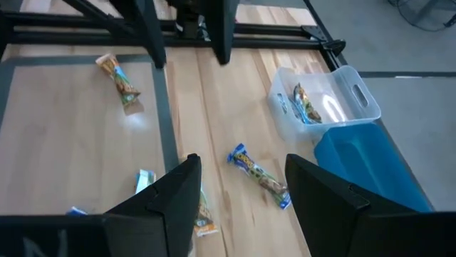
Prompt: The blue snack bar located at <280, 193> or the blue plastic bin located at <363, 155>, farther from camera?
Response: I think the blue plastic bin.

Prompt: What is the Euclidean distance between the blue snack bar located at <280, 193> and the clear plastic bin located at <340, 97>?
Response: Straight line: 29.9 centimetres.

